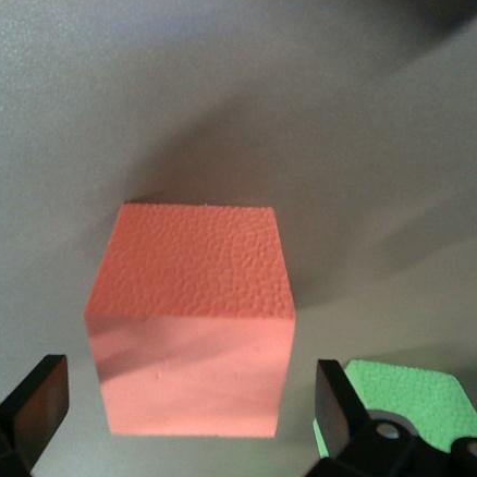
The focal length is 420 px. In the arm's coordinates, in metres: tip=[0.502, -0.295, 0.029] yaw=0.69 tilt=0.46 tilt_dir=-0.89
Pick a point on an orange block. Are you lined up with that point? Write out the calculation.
Orange block: pixel (190, 313)
Where the gripper would land: (192, 379)
Offset right in the picture ~ 0.003 m
Offset up in the picture ~ 0.054 m
Picture right, in the arm's axes = (cos(yaw), sin(yaw)) = (cos(0.69), sin(0.69)) = (0.771, 0.637)
Picture up, in the arm's axes = (-sin(yaw), cos(yaw)) = (-0.637, 0.771)
Move = offset right * picture right + offset up * picture up = 0.003 * (0.771, 0.637) + 0.054 * (-0.637, 0.771) = (-0.032, 0.044) m
Target = tip + move = (0.502, -0.295) + (-0.032, 0.044) = (0.470, -0.251) m
Distance to move = sqrt((-0.032)**2 + 0.044**2) = 0.054 m
Lined up (within 0.02 m)? 0.054 >= 0.02, so no
